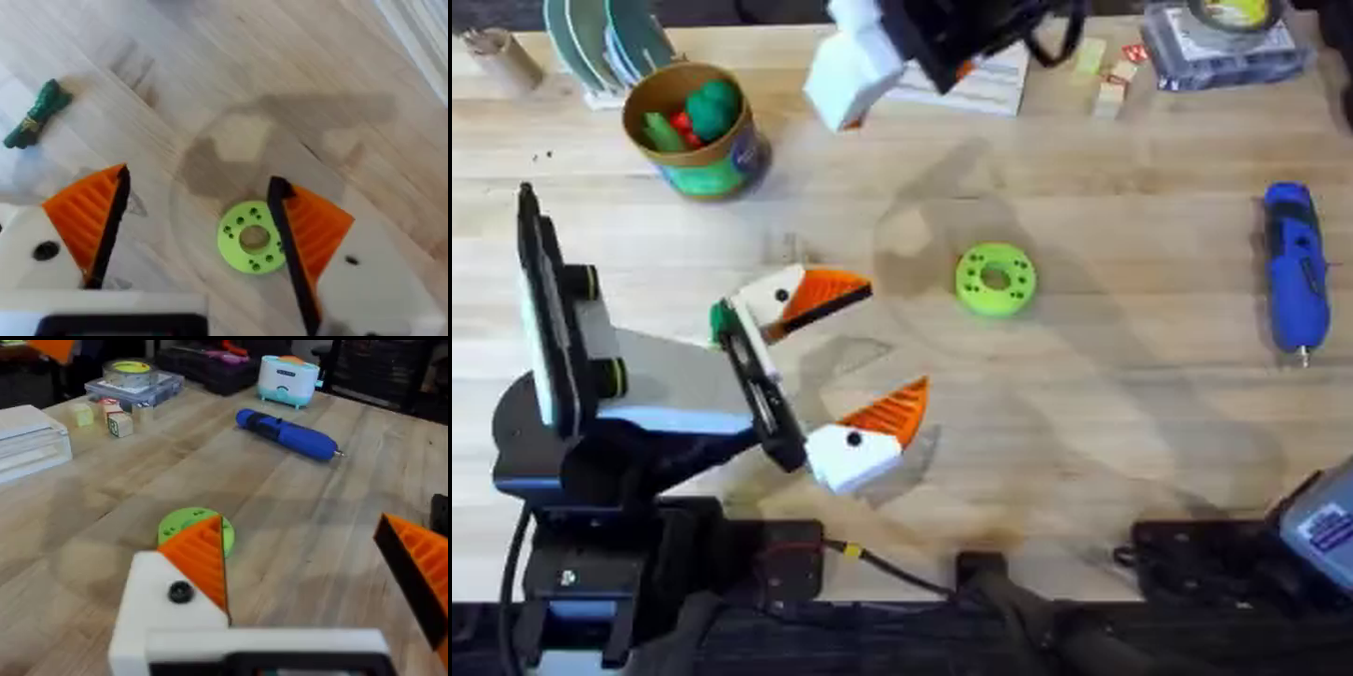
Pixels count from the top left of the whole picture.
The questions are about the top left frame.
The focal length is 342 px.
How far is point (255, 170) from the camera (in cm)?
41.1
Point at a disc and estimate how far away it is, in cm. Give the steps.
Position in the image: (252, 237)
Endpoints: (235, 206), (261, 274)
Size in pixels = √((261 - 235)² + (274 - 206)²) = 73 px
Actual size ≈ 8.7 cm
Depth = focal length × actual size / size in pixels = 342 × 8.7 / 73 = 40.8 cm
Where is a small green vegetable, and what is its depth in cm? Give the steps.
Position in the image: (37, 114)
Endpoints: (12, 147), (62, 86)
Size in pixels = √((62 - 12)² + (147 - 86)²) = 79 px
Actual size ≈ 9.9 cm
Depth = focal length × actual size / size in pixels = 342 × 9.9 / 79 = 42.9 cm
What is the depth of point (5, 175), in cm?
46.3
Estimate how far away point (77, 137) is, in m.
0.441
